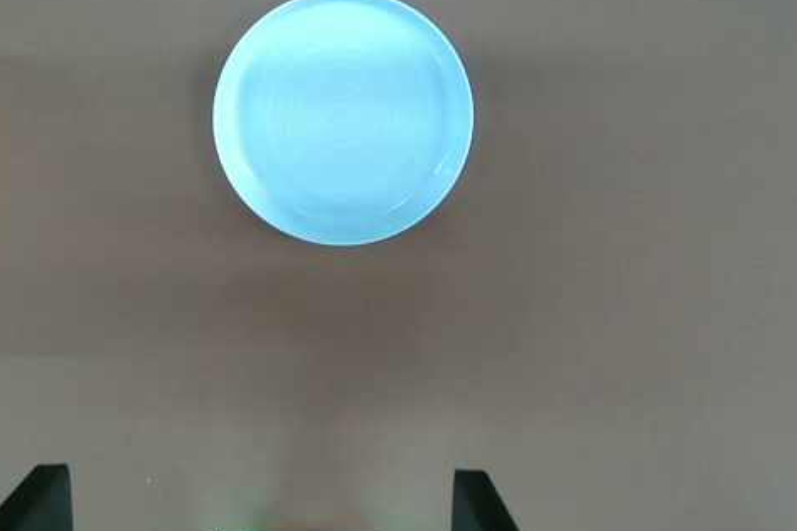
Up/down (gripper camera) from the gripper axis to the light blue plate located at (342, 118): up
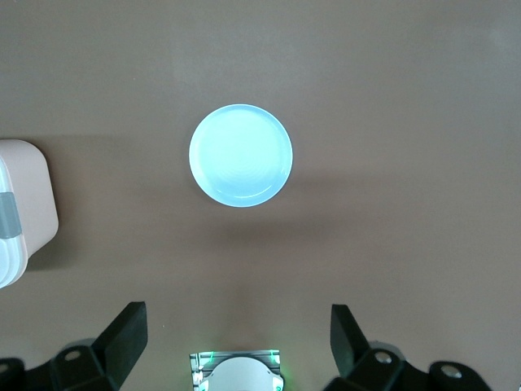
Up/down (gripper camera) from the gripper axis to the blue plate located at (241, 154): up
